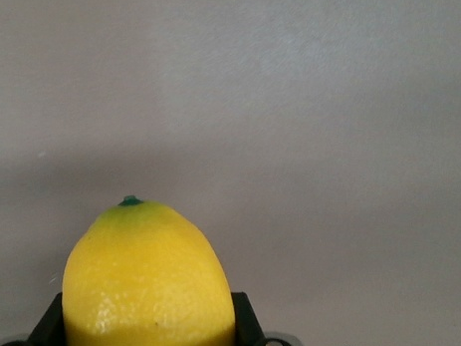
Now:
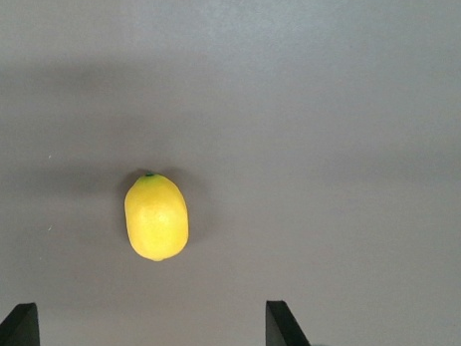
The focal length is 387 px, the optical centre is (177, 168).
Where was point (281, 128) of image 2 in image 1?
[415, 58]
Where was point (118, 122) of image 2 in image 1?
[143, 86]
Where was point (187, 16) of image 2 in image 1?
out of view
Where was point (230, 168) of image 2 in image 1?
[338, 140]
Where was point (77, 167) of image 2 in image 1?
[82, 173]
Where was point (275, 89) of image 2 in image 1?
out of view
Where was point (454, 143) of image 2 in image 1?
out of view
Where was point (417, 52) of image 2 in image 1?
out of view
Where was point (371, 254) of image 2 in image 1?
out of view
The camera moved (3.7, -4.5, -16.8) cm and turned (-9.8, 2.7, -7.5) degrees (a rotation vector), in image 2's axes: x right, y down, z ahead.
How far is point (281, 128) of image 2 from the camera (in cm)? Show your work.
Match in image 1: (415, 58)
Lens distortion: small
With the camera's turn undone = (415, 58) rotated by (9.8, -2.7, 7.5) degrees = (420, 20)
Parallax in x = 420 - 281 = 139 px
Pixels from centre = 420 - 177 = 243 px
Depth = (focal length × move right - pixels from centre × move ahead) / parallax = (387 × 3.7 - 243 × (-16.8)) / 139 = (1431.9 - (-4082.4)) / 139 = 5514.3 / 139 = 39.7 cm
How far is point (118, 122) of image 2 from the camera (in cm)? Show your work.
Match in image 1: (143, 86)
Lens distortion: small
With the camera's turn undone = (143, 86) rotated by (9.8, -2.7, 7.5) degrees = (138, 8)
Parallax in y = 8 - 122 = -114 px
Pixels from centre = 8 - 168 = -160 px
Depth = (focal length × move down - pixels from centre × move ahead) / parallax = (387 × (-4.5) - (-160) × (-16.8)) / (-114) = (-1741.5 - 2688) / (-114) = -4429.5 / (-114) = 38.9 cm
